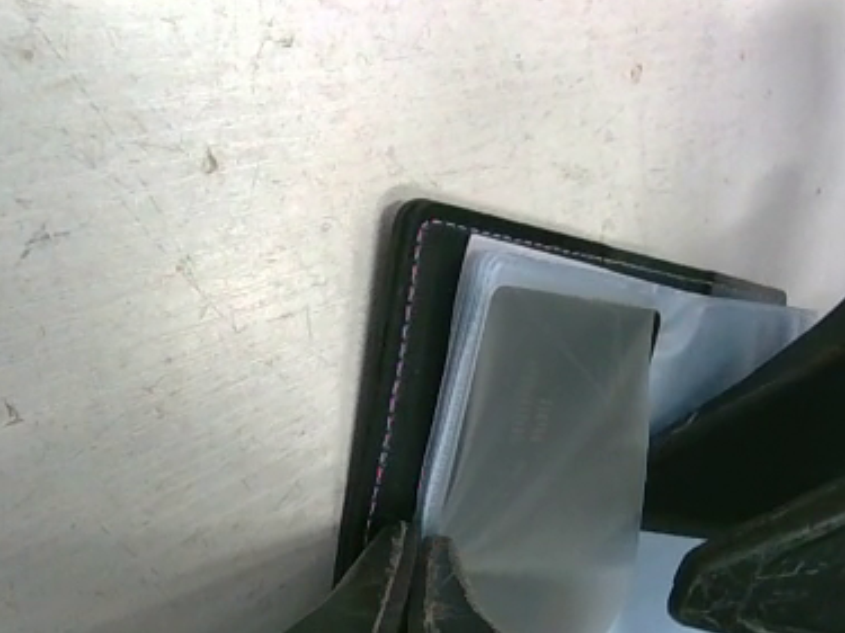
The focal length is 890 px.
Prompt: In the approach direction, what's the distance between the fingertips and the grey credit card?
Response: 2.1 centimetres

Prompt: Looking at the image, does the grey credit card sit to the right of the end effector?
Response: yes

